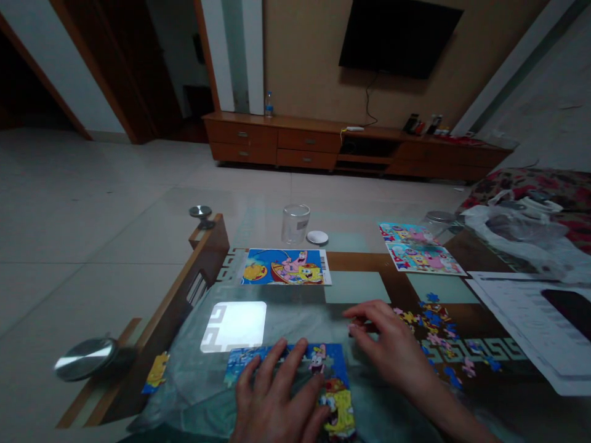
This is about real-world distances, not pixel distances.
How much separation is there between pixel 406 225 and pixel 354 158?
1.23 m

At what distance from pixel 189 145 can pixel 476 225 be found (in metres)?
2.37

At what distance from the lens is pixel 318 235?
453 millimetres

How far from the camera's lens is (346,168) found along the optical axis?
62.93 inches

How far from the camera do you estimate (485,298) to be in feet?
1.15

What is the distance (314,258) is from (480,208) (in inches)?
22.91

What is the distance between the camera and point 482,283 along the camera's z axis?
0.38m

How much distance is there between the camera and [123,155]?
1674 mm

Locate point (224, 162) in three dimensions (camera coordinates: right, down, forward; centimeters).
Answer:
(-58.3, -64.3, 161.6)

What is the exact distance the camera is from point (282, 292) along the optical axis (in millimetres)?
443

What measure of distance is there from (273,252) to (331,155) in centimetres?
138.0

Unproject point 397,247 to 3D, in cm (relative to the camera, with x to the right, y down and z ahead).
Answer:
(24.9, 8.3, 45.4)

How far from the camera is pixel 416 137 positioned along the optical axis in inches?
61.71

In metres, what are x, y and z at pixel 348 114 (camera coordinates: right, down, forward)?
(0.427, -1.134, 1.493)

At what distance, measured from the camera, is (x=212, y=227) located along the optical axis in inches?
22.58

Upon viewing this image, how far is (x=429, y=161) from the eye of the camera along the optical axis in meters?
1.53

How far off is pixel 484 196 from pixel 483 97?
1.33 m
